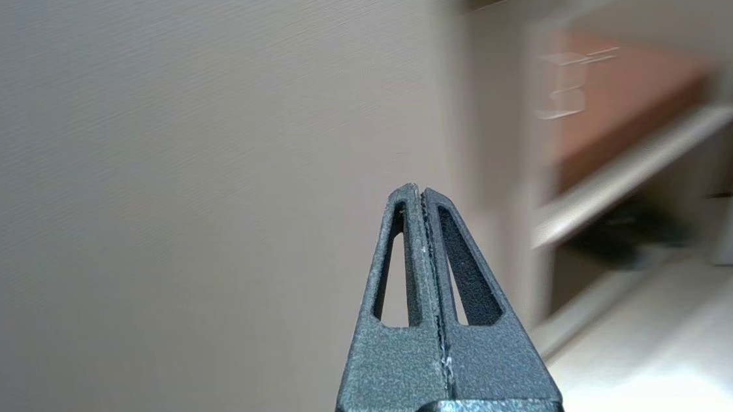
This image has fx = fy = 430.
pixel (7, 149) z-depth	17.3 cm
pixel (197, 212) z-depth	22.7 cm
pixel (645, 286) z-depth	103.0 cm
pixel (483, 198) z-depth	36.3 cm
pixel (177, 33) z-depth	18.7 cm
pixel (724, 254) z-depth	100.7 cm
